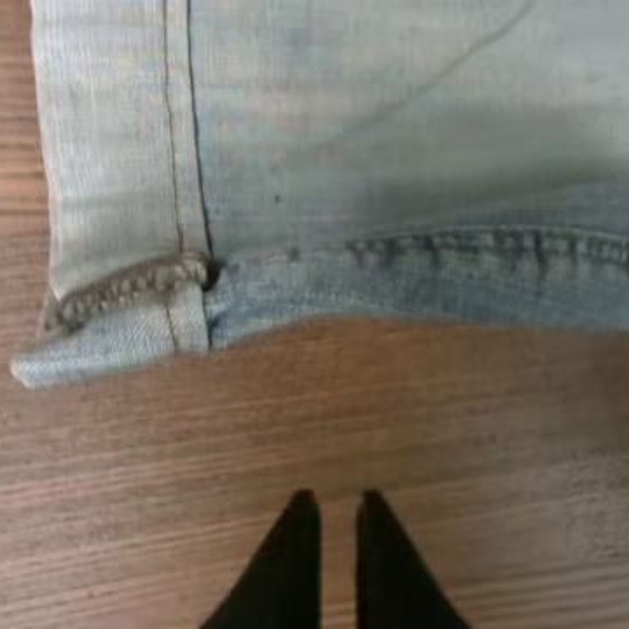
Prompt: How do I reposition the tool tip sideways and up or down so it's aimed at the denim at pixel <584, 165>? Answer in a sentence.
Response: Move 69 millimetres to the right and 40 millimetres up.

Prompt: How far forward until the jaws are level with the denim at pixel <584, 165>? Answer in a sentence.
Response: I'd say 92 millimetres.

